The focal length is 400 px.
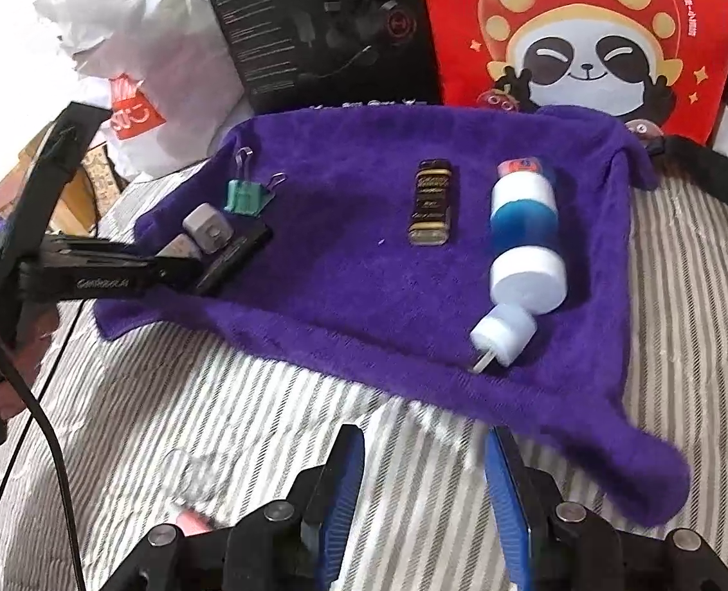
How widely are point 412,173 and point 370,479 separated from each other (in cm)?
21.0

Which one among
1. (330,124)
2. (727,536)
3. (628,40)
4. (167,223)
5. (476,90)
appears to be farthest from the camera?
(330,124)

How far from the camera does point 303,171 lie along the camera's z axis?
324 millimetres

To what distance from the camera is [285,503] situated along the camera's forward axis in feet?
0.260

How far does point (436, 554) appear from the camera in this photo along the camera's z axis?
134 mm

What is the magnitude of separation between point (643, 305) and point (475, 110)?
0.179 m

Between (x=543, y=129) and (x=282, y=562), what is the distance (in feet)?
0.914

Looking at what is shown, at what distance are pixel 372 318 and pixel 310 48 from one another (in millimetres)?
269

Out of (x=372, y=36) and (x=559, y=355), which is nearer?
(x=559, y=355)

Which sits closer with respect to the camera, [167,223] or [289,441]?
[289,441]

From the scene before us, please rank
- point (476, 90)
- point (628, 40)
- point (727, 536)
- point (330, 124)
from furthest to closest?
point (330, 124), point (476, 90), point (628, 40), point (727, 536)

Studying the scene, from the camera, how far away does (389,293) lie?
0.217 meters

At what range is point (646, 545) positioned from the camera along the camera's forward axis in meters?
0.056

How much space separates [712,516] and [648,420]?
5.8 centimetres

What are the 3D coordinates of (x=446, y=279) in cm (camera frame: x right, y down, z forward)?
(4.5, -0.9, 21.2)

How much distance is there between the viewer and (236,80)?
377 millimetres

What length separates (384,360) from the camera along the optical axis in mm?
156

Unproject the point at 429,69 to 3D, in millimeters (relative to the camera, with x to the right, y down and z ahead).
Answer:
(48, -194, 295)

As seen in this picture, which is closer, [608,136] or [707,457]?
[707,457]

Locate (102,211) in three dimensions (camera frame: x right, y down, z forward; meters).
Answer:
(-0.632, -0.215, 0.782)

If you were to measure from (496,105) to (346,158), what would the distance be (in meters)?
0.129

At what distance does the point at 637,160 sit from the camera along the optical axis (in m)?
0.201

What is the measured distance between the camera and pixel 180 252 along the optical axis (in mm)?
268
